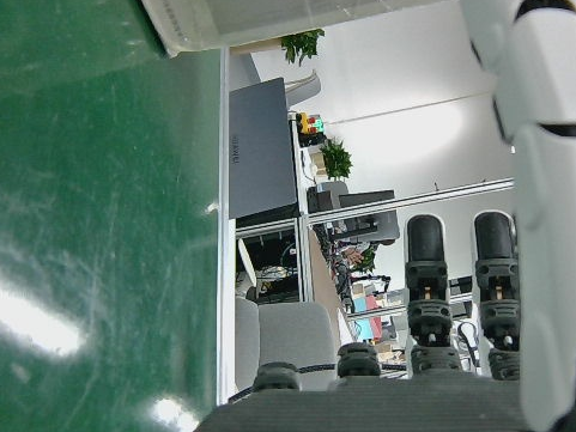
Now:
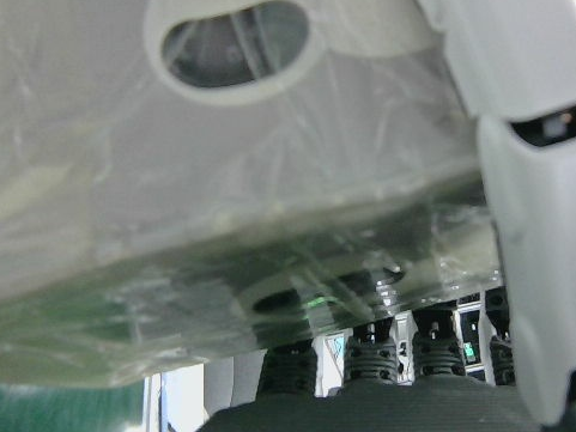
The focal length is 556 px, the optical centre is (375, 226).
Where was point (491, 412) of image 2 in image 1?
on the gripper
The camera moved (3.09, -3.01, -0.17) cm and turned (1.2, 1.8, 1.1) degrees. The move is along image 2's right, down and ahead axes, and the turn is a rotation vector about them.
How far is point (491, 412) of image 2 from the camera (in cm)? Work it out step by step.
In image 1: it moves with the camera, so can't triangulate
Depth by eye ≈ 18.6 cm
